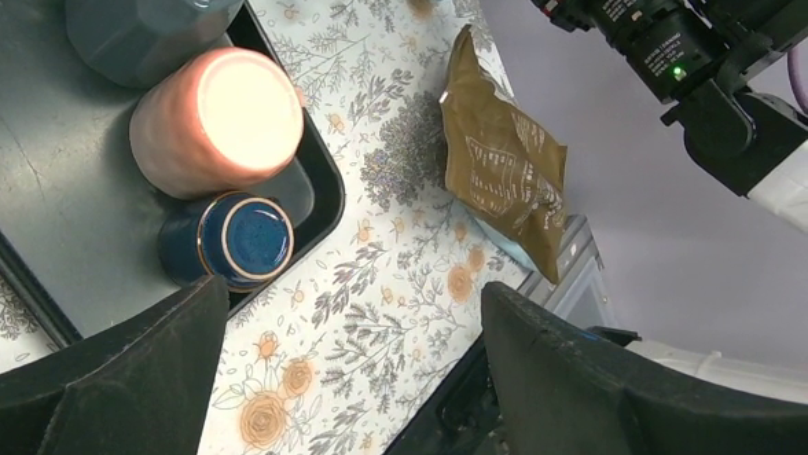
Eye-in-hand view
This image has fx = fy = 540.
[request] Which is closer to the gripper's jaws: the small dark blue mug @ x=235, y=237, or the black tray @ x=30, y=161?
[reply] the small dark blue mug
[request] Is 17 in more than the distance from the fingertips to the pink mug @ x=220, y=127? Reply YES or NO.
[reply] YES
